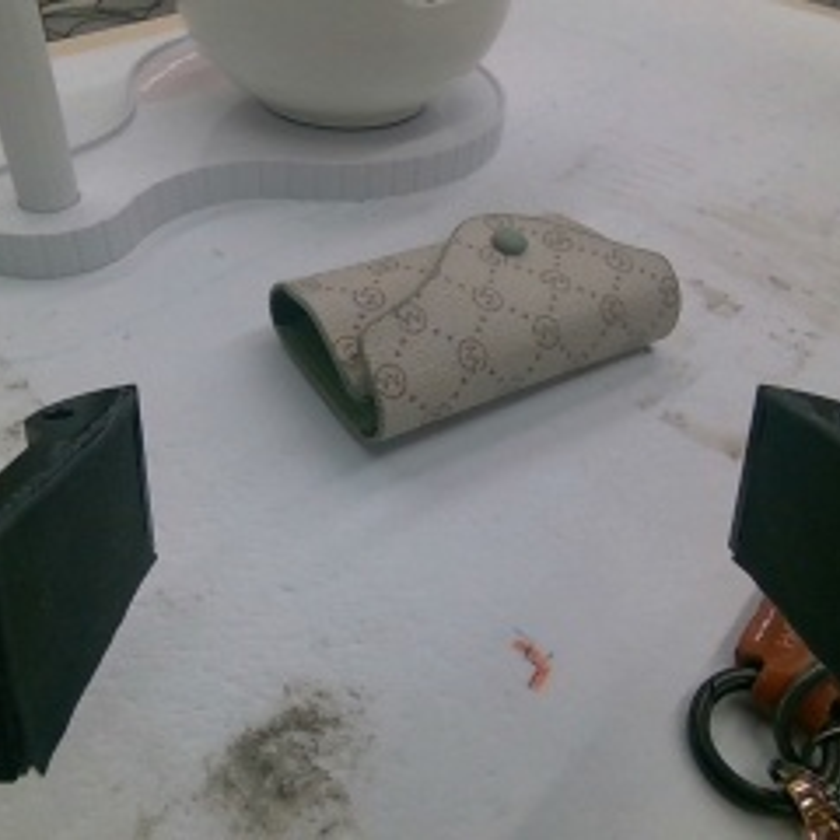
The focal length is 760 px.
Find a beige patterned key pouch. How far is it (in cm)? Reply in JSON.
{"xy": [421, 330], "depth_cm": 19.0}
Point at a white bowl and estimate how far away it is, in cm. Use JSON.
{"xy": [344, 61], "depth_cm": 27.3}
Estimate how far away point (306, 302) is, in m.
0.201
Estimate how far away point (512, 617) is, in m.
0.167
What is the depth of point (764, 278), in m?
0.278
